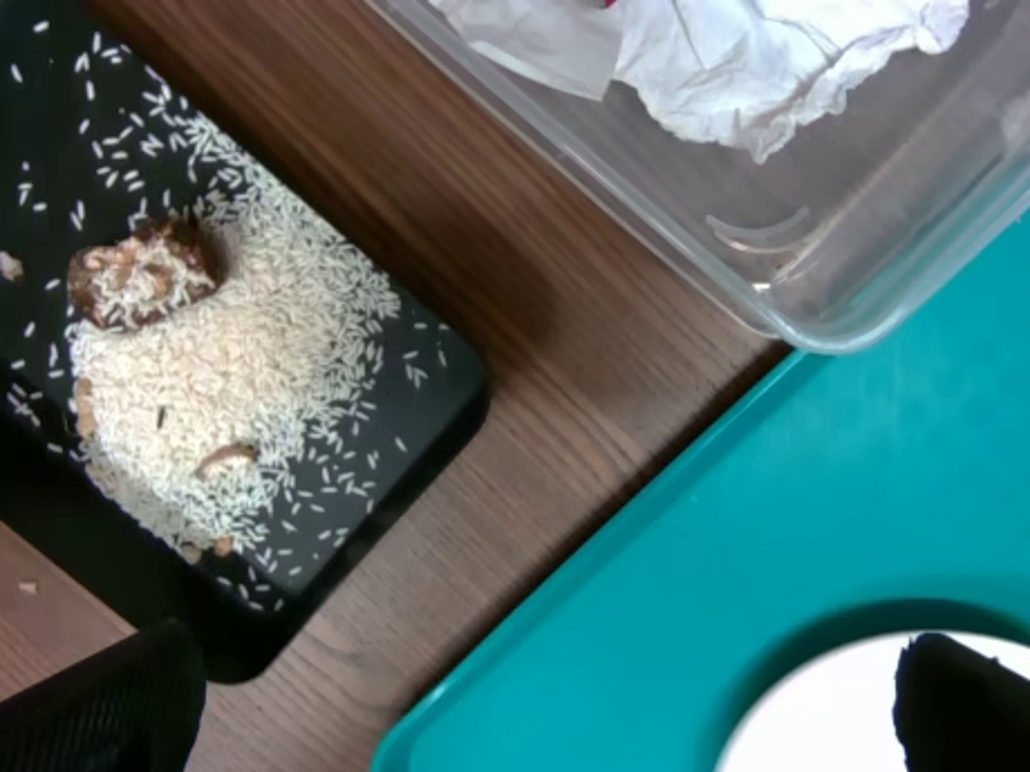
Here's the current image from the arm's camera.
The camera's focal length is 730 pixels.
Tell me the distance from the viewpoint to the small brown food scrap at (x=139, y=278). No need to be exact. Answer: 28 centimetres
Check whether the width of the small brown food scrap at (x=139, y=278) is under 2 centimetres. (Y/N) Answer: N
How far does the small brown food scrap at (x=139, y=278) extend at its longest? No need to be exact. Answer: 6 centimetres
